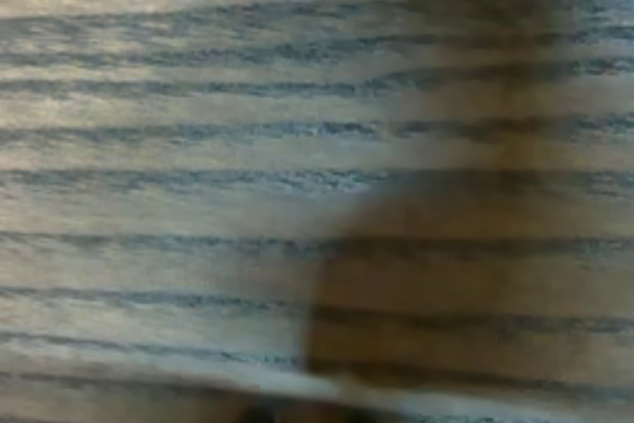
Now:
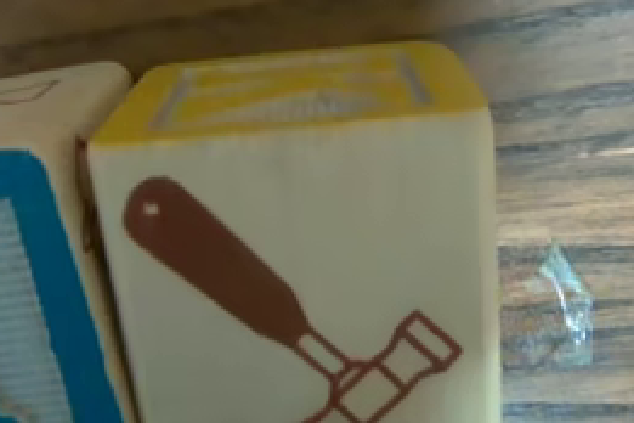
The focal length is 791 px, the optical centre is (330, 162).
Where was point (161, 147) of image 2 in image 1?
out of view
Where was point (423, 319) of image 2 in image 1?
out of view
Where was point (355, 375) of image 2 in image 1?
out of view
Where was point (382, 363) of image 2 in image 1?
out of view
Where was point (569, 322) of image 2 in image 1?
out of view
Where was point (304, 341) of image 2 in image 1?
out of view
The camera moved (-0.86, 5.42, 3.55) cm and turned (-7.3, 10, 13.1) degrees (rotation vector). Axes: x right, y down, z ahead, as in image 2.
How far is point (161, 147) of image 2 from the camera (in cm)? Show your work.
Same point in image 1: out of view, so can't triangulate
Depth ≈ 5.6 cm
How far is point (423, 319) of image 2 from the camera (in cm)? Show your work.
Same point in image 1: out of view, so can't triangulate
Depth ≈ 6.1 cm
